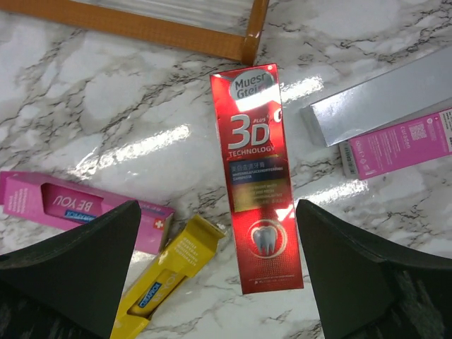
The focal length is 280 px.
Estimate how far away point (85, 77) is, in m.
0.275
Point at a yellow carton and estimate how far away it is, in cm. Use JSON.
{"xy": [192, 248], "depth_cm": 25.2}
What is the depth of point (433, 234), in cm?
26.8
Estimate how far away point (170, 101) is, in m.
0.272
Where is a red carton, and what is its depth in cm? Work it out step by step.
Pixel: (247, 97)
Opposite edges: (243, 69), (273, 290)
Apparent span = √((273 − 243)² + (290 − 69)²) = 223 px
Real span ≈ 19.1 cm
Depth = focal length × real span ÷ apparent span = 280 × 19.1 ÷ 223 = 24.0 cm
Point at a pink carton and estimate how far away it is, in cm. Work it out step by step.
Pixel: (402, 145)
Opposite edges: (394, 125), (406, 166)
Apparent span = √((406 − 394)² + (166 − 125)²) = 43 px
Real span ≈ 3.5 cm
Depth = focal length × real span ÷ apparent span = 280 × 3.5 ÷ 43 = 22.8 cm
